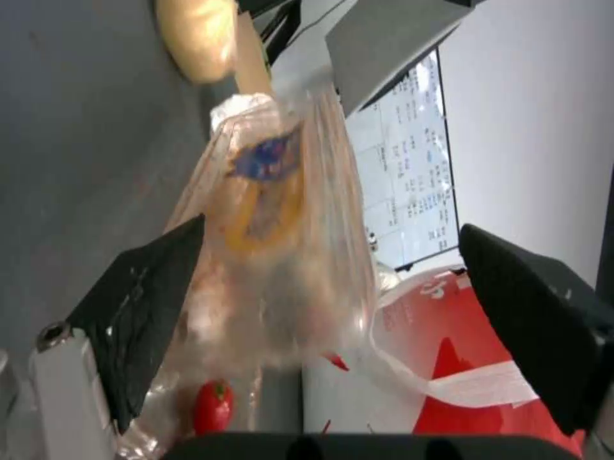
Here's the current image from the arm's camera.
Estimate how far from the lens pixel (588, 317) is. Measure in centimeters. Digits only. 7.0
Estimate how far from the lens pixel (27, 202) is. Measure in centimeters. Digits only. 12.7
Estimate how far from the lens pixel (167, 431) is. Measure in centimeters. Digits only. 16.4
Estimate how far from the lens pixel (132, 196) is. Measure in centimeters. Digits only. 18.7
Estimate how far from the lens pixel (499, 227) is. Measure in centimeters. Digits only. 289.1
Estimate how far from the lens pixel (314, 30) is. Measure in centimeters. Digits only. 263.1
